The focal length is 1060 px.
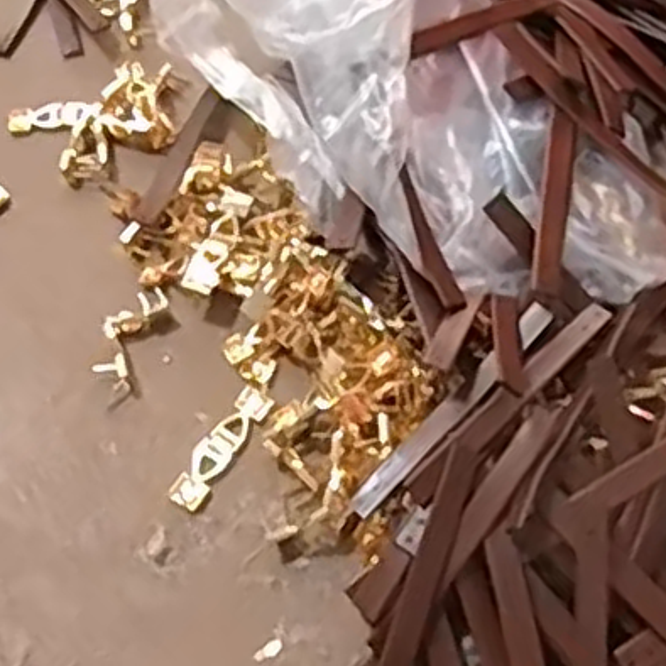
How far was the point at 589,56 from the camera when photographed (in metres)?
0.436

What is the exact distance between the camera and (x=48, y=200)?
445mm

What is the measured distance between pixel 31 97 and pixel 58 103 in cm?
1.7

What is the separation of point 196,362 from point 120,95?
135 mm

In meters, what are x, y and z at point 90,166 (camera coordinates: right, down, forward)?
(-0.105, -0.072, 0.448)

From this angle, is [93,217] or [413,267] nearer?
[413,267]

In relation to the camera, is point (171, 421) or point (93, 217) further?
point (93, 217)

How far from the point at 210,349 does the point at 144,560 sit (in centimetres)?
8.4

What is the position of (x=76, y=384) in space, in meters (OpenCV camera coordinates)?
(-0.099, 0.020, 0.407)

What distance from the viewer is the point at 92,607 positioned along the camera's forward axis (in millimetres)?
368

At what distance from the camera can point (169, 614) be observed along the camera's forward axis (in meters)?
0.367

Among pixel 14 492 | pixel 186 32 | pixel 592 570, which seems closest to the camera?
pixel 592 570

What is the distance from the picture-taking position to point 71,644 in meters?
0.362

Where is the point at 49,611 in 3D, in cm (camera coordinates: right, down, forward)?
(-9.7, 9.5, 36.7)

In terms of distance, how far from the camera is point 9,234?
44.0 centimetres

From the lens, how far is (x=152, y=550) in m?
0.373

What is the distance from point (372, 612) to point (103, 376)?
0.135m

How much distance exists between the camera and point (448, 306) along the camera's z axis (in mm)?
368

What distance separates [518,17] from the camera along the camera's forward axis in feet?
1.414

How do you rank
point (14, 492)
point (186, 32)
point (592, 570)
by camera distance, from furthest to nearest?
1. point (186, 32)
2. point (14, 492)
3. point (592, 570)

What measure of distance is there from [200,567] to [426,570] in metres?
0.080

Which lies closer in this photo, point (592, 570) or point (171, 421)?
point (592, 570)

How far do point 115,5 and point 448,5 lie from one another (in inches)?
6.76
